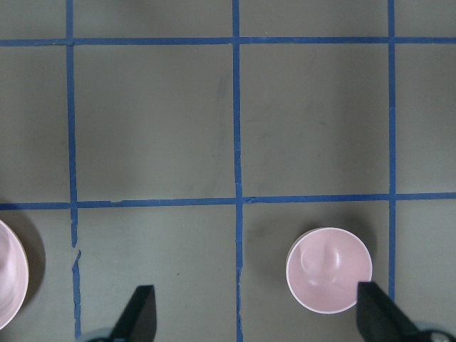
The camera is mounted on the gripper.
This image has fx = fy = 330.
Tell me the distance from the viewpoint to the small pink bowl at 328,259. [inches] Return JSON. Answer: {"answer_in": 19.7}
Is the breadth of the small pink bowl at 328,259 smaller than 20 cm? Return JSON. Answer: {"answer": true}
